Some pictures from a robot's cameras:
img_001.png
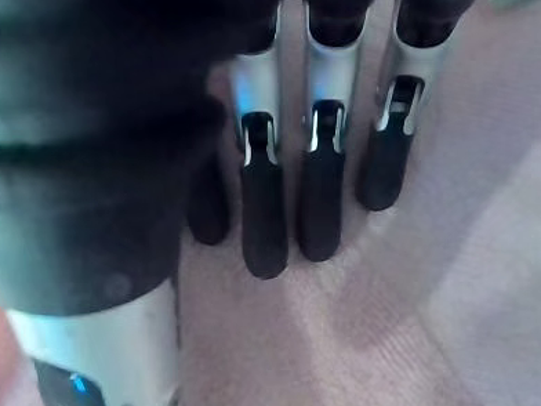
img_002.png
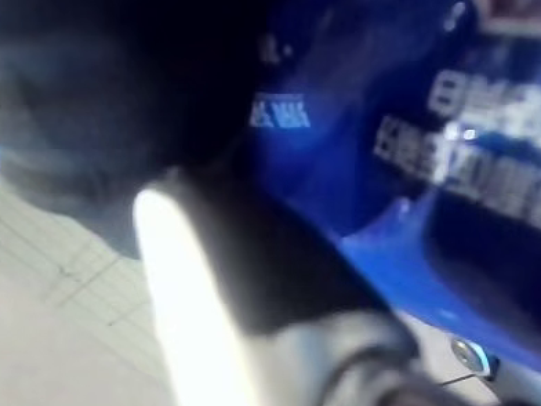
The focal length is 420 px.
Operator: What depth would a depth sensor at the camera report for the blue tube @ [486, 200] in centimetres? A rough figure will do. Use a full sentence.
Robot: From where the picture was taken, the blue tube @ [486, 200] is about 8 centimetres away.
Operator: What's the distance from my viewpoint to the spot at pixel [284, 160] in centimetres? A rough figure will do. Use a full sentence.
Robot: The distance between the lens and the spot at pixel [284, 160] is 9 centimetres.
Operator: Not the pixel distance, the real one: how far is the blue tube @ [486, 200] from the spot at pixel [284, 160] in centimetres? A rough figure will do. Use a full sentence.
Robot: The distance separating the blue tube @ [486, 200] and the spot at pixel [284, 160] is roughly 4 centimetres.
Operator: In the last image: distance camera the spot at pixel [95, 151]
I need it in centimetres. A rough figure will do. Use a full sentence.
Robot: The camera sees the spot at pixel [95, 151] at a depth of 8 centimetres.
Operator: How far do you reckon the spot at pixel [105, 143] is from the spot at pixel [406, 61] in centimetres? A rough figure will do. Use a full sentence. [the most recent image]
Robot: The 3D distance between the spot at pixel [105, 143] and the spot at pixel [406, 61] comes to 6 centimetres.
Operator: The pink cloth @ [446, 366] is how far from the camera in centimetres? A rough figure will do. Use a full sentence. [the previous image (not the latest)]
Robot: The pink cloth @ [446, 366] lies at roughly 14 centimetres from the camera.
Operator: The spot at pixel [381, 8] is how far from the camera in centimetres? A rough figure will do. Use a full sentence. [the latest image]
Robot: The camera is separated from the spot at pixel [381, 8] by 8 centimetres.
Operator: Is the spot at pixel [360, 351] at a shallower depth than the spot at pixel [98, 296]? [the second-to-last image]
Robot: No
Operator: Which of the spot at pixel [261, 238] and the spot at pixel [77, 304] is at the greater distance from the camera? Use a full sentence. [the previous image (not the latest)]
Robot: Depth comparison of the spot at pixel [261, 238] and the spot at pixel [77, 304]: the farther is the spot at pixel [261, 238].
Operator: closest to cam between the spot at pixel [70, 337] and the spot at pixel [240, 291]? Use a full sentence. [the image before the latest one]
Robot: Between the spot at pixel [70, 337] and the spot at pixel [240, 291], the lens is nearest to the spot at pixel [70, 337].
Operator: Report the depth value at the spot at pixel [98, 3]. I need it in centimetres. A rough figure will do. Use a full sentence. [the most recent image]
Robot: The spot at pixel [98, 3] lies at roughly 6 centimetres from the camera.
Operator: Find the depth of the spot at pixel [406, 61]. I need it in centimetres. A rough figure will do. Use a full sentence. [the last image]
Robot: From where the picture was taken, the spot at pixel [406, 61] is about 8 centimetres away.
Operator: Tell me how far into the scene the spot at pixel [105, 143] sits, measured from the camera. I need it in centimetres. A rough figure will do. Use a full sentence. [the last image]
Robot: The distance between the lens and the spot at pixel [105, 143] is 8 centimetres.
